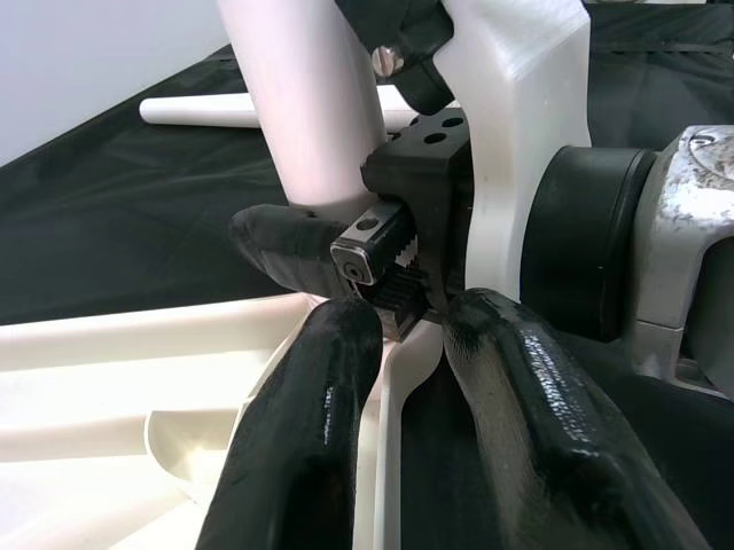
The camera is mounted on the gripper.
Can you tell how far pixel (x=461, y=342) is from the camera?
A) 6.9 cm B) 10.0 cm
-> B)
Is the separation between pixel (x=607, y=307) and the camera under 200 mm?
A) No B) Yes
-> B)
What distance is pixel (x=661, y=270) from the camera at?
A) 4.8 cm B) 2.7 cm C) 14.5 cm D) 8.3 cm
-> D)
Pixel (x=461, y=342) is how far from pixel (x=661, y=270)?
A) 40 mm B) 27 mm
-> A)
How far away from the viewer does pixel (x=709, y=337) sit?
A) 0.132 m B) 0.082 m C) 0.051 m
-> B)
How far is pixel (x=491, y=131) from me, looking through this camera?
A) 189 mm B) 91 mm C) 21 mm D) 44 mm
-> B)
